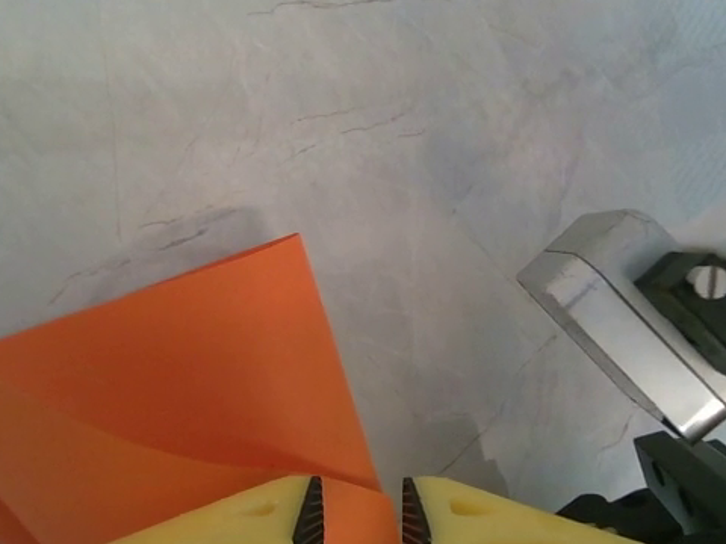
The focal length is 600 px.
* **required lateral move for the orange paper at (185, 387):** Left
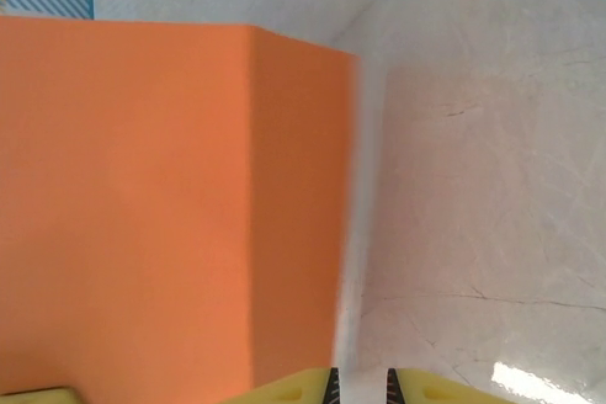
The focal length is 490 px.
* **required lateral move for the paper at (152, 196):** Left
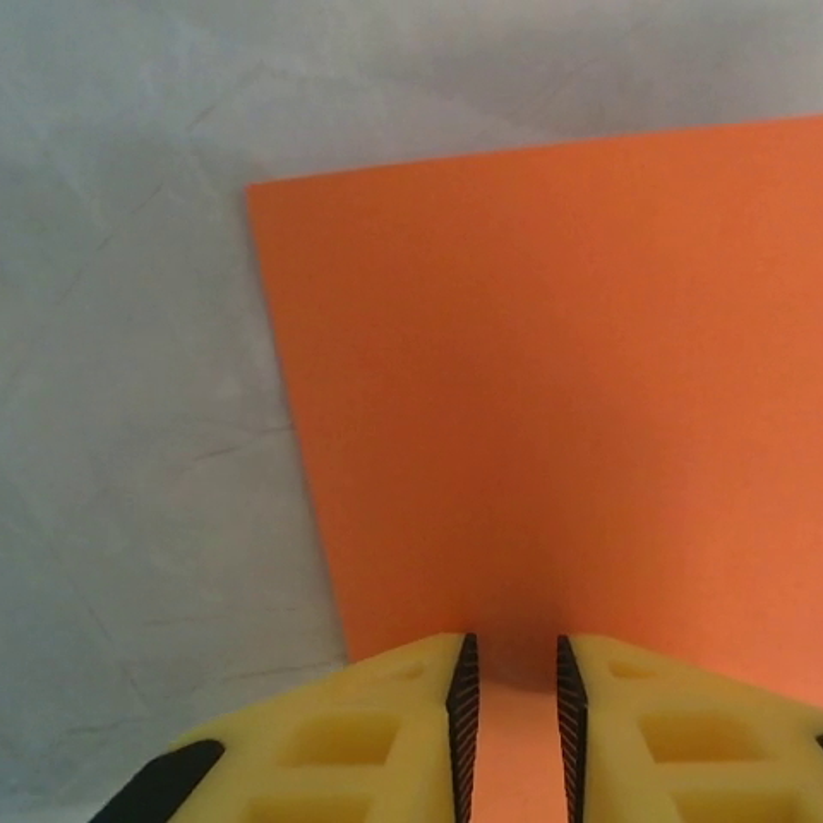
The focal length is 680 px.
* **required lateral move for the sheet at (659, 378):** Right
